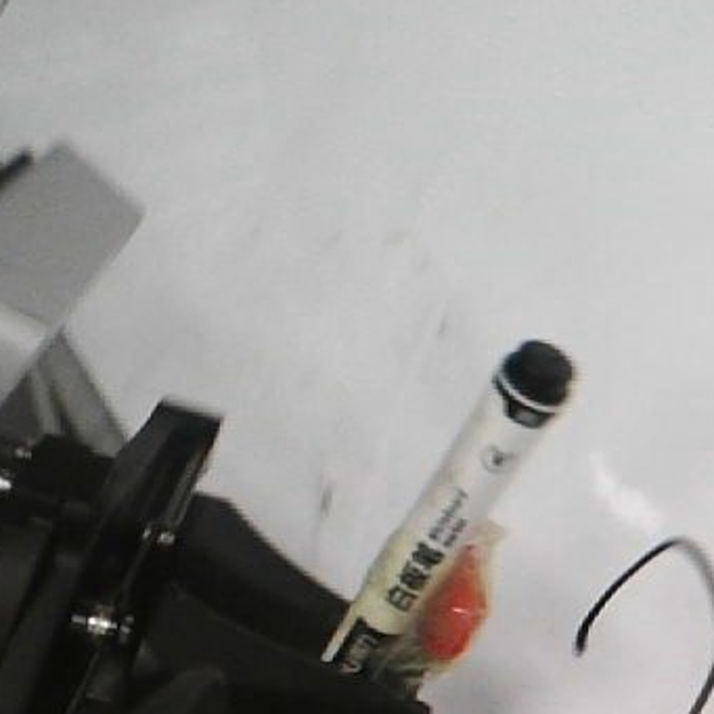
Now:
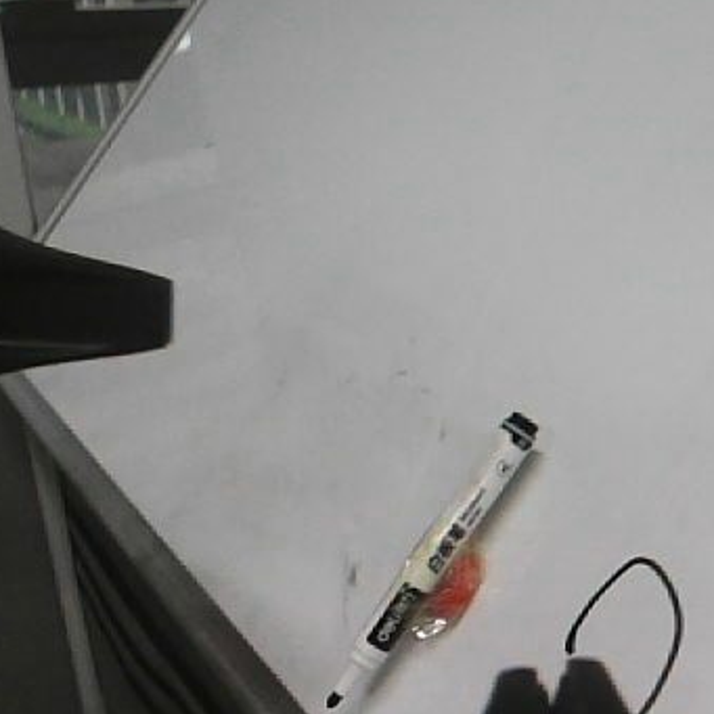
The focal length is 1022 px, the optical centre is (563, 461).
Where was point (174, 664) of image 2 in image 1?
hidden
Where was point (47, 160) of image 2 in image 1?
out of view
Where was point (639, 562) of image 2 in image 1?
[676, 545]
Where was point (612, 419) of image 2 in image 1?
[655, 348]
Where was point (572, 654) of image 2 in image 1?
[583, 651]
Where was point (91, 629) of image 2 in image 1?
hidden
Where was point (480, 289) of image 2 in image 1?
[498, 146]
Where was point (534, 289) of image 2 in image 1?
[567, 155]
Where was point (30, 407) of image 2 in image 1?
out of view
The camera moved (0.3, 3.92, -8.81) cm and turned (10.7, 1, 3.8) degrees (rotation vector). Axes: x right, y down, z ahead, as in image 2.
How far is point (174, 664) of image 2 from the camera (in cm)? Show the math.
In image 1: hidden, so can't triangulate
Depth by eye ≈ 70.5 cm
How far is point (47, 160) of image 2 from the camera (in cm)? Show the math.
In image 1: out of view, so can't triangulate
Depth by eye ≈ 83.0 cm
